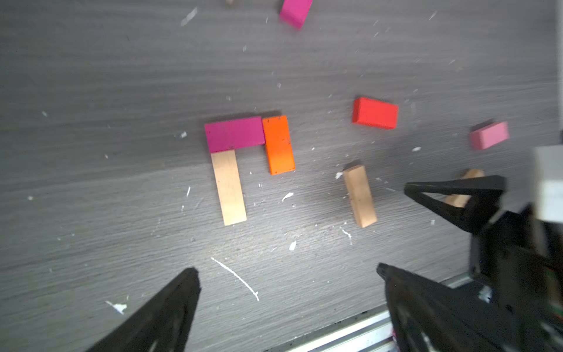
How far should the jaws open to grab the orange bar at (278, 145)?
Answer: Approximately 2.9 centimeters.
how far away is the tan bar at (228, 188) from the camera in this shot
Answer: Approximately 20.7 centimeters.
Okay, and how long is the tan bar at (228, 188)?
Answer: Approximately 7.3 centimeters.
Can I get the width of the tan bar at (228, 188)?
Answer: Approximately 2.5 centimeters.
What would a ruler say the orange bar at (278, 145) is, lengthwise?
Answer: Approximately 5.9 centimeters.
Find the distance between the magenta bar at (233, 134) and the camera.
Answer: Approximately 20.5 centimeters.
